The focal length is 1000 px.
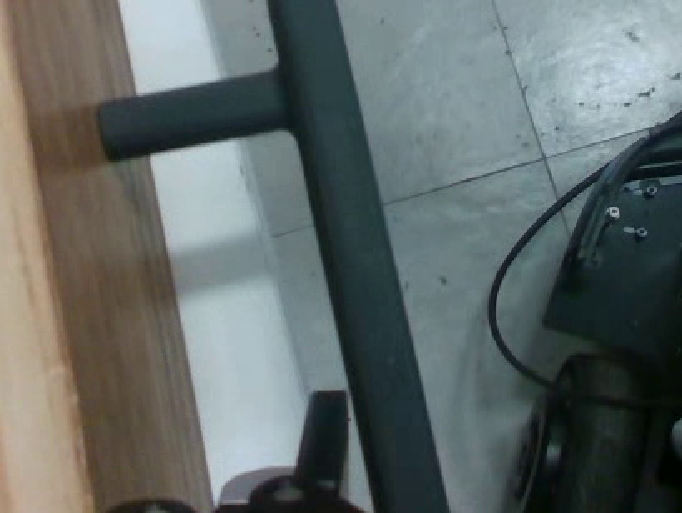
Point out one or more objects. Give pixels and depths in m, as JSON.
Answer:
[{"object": "handle", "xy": [345, 242], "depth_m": 0.208}]

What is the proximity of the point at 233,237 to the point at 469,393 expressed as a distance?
0.578 meters

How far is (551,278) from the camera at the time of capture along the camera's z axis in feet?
2.737

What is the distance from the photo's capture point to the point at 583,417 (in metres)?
0.675

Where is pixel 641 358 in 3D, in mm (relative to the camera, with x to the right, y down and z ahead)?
(208, 71, 690)

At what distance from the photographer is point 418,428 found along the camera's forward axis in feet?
0.679

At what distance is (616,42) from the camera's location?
0.871m

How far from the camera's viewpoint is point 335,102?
21.1 centimetres

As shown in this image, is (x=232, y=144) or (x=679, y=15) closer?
(x=232, y=144)

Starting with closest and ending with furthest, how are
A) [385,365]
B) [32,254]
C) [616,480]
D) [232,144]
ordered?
[32,254]
[385,365]
[232,144]
[616,480]

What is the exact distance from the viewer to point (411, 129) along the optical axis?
866mm

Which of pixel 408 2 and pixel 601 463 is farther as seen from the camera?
pixel 408 2

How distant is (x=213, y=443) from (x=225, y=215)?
61 mm

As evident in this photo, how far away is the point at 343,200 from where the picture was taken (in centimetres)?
20.8

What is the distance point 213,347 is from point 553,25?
26.90 inches

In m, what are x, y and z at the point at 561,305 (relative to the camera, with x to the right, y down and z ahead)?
(0.154, 0.034, 0.697)

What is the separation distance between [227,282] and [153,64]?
65mm

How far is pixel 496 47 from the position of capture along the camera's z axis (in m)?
0.875
